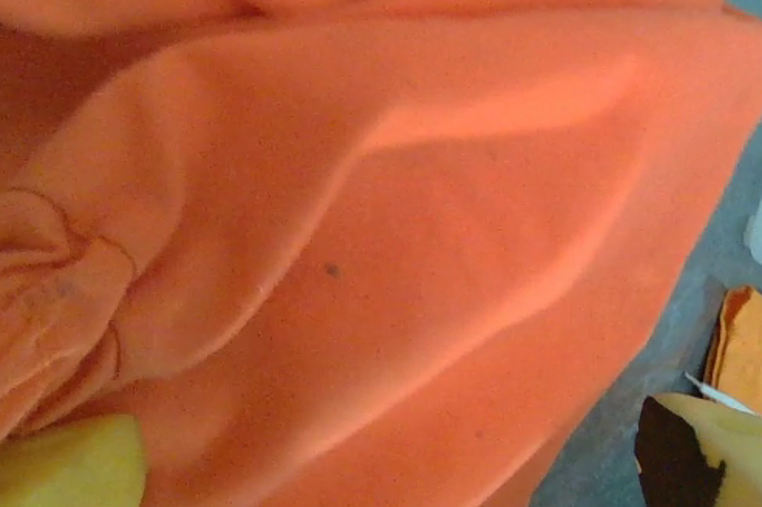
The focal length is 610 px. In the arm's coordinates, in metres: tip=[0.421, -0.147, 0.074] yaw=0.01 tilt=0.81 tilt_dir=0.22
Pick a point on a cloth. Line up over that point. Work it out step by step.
Cloth: at (319, 147)
Where the gripper would land: (305, 376)
Error right in the image ≈ 0.006 m
Error up in the image ≈ 0.041 m
Image right, in the arm's axes = (cos(yaw), sin(yaw)) = (cos(0.01), sin(0.01)) = (1.000, 0.010)
Image up, in the arm's axes = (-sin(yaw), cos(yaw)) = (-0.010, 1.000)
Move = error right × image right + error up × image up = 0.006 × (1.000, 0.010) + 0.041 × (-0.010, 1.000) = (0.006, 0.041) m
Goal = tip + move = (0.421, -0.147) + (0.006, 0.041) = (0.427, -0.106) m
Length of the move = √(0.006² + 0.041²) = 0.041 m
Lined up already (within 0.02 m)? 0.041 ≥ 0.02, so no
